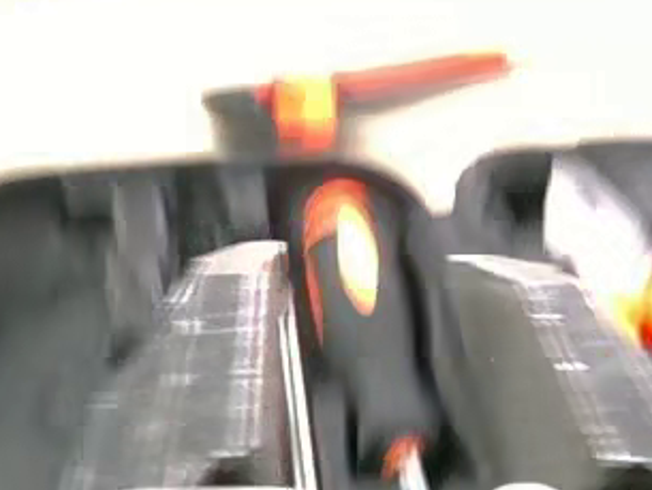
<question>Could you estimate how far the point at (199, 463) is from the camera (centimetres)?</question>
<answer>6.3 centimetres, roughly.</answer>
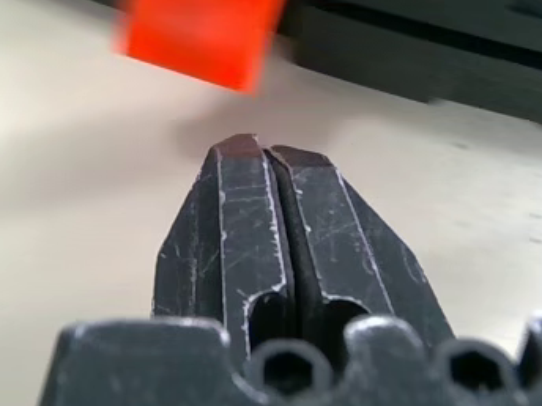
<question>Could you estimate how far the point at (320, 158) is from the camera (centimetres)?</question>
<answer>8.8 centimetres, roughly.</answer>
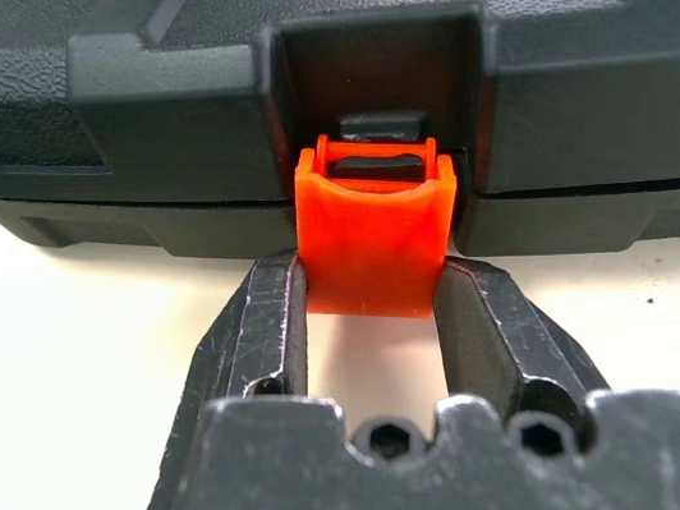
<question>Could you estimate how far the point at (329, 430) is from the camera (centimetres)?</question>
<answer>5.6 centimetres, roughly.</answer>
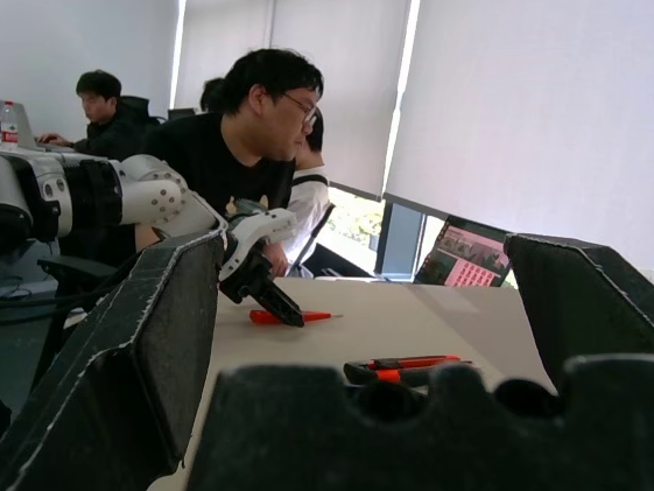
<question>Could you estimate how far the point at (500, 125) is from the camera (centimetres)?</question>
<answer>112.5 centimetres, roughly.</answer>
